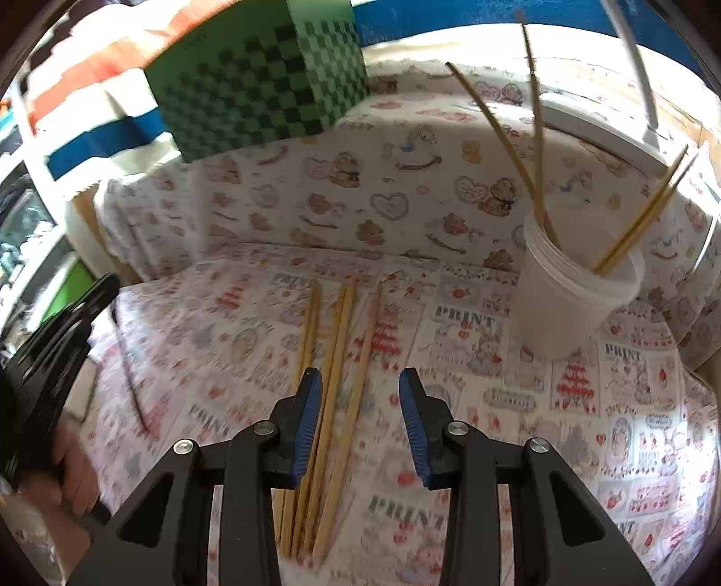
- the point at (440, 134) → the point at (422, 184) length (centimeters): 4.9
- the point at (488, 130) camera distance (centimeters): 15.4
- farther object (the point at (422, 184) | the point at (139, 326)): point at (139, 326)
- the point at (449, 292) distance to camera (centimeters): 25.0
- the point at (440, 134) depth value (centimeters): 16.9
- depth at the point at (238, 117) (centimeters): 17.2
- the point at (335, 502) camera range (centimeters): 14.9
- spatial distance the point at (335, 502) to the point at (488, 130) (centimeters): 27.8
